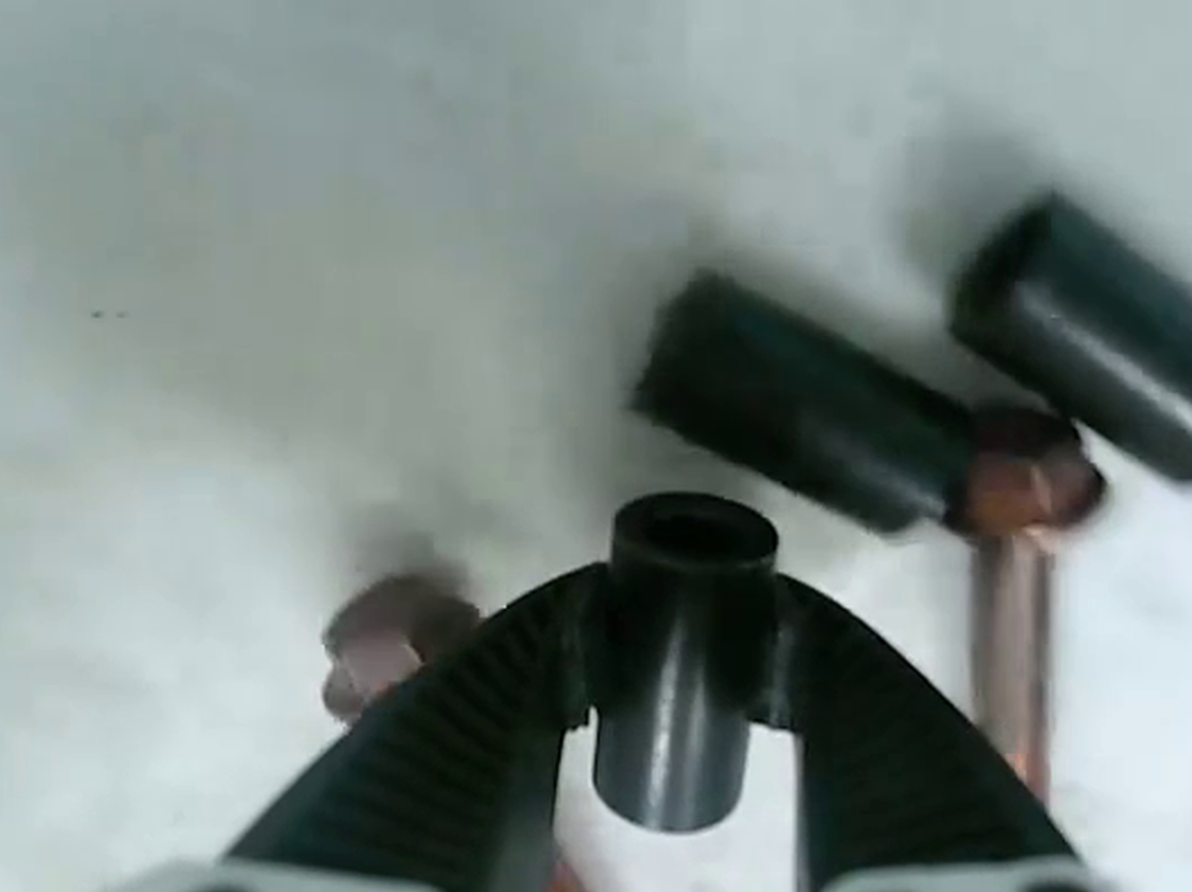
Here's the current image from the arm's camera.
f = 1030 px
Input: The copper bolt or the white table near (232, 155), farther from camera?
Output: The copper bolt
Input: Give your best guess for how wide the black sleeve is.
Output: 0.9 inches
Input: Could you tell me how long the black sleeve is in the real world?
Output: 1.6 inches
